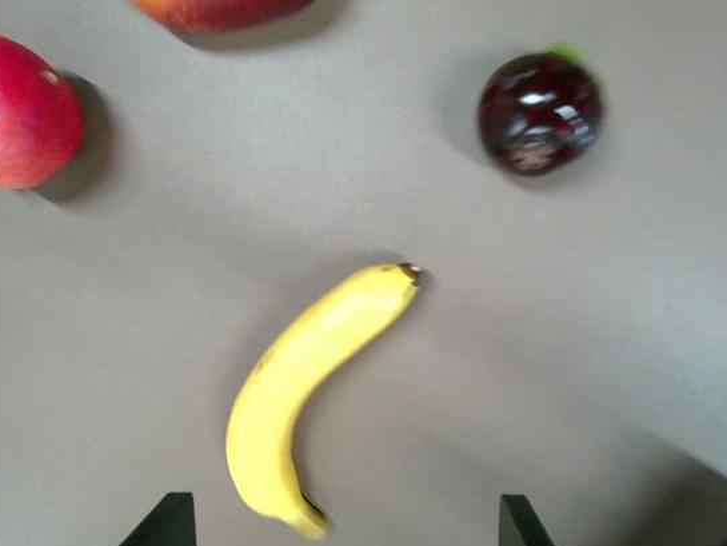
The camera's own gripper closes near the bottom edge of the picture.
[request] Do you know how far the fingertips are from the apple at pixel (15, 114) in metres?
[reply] 0.265
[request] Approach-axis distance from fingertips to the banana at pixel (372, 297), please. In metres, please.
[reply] 0.129
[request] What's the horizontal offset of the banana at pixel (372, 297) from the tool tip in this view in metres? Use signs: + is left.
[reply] -0.007
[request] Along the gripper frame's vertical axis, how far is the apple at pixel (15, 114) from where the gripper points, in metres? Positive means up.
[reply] +0.162
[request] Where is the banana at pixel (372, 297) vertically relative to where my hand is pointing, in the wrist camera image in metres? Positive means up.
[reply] +0.067
